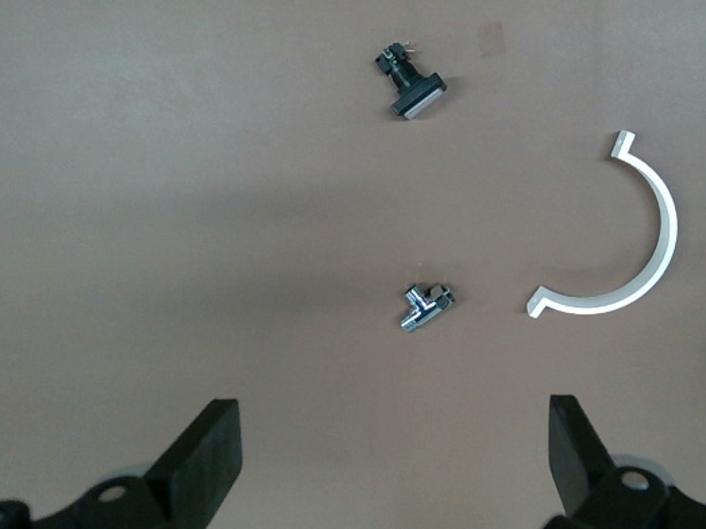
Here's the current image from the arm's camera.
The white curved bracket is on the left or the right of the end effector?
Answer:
right
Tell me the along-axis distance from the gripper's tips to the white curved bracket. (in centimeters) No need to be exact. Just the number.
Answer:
33
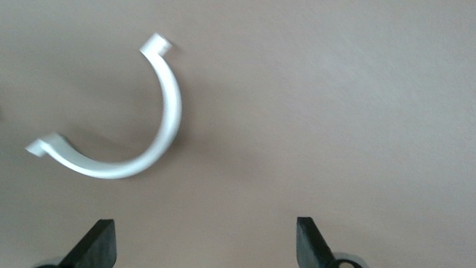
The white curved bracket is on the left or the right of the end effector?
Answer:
left
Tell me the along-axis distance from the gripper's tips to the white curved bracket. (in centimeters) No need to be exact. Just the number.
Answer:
18
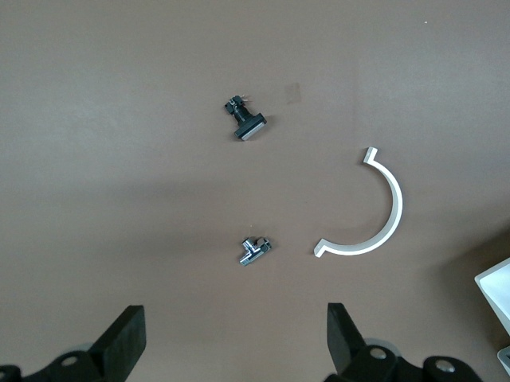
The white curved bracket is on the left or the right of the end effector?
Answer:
right
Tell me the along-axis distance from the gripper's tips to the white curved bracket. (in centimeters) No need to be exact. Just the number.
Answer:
33
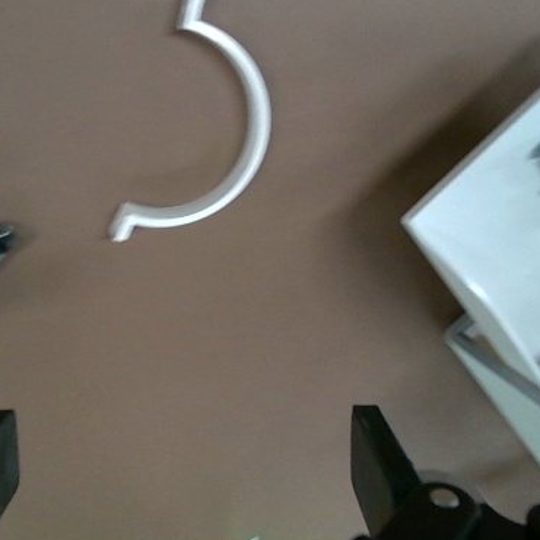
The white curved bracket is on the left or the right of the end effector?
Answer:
left
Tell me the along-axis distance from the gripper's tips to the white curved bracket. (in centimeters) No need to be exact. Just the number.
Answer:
28
